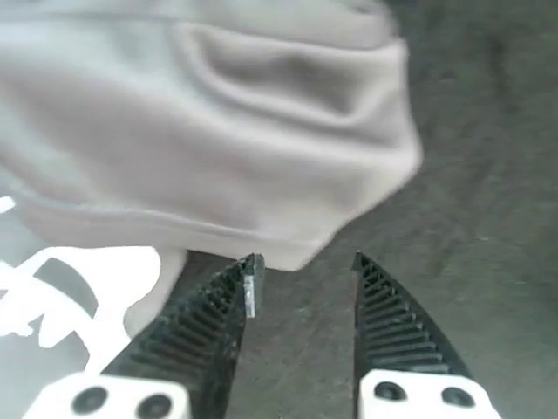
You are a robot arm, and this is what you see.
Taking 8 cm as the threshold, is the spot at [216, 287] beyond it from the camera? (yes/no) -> Yes.
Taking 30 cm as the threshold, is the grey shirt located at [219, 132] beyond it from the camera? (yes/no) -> No.
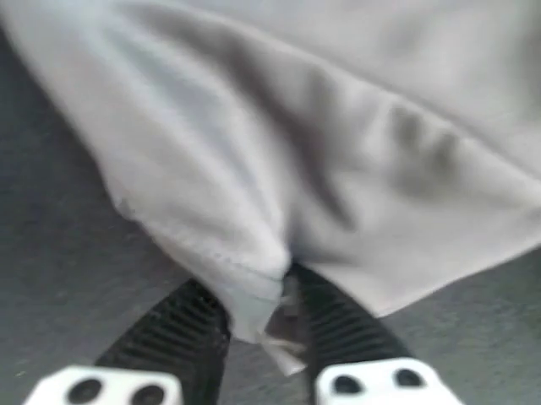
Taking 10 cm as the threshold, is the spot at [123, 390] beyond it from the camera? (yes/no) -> No.
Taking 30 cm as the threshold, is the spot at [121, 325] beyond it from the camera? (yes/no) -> No.
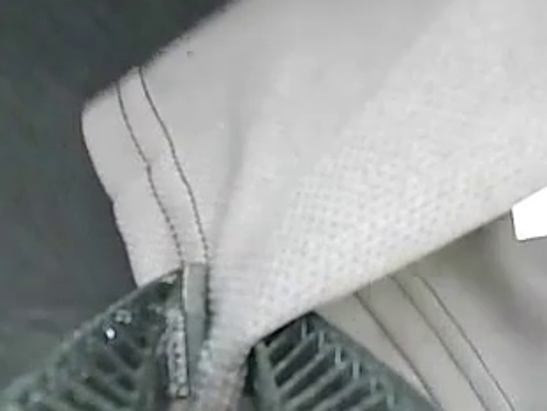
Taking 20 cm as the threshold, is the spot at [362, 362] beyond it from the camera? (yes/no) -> No.
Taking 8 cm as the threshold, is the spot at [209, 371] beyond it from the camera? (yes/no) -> Yes.
